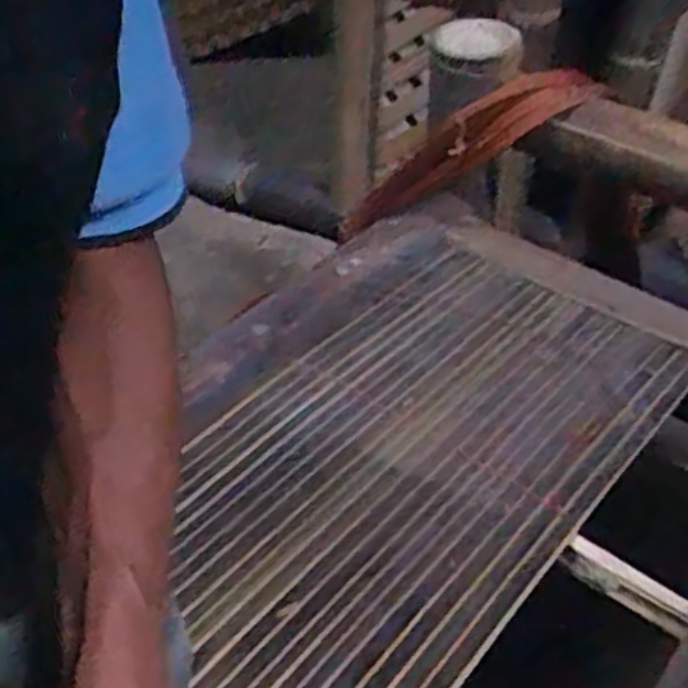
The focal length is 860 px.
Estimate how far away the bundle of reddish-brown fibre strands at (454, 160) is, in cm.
72.1
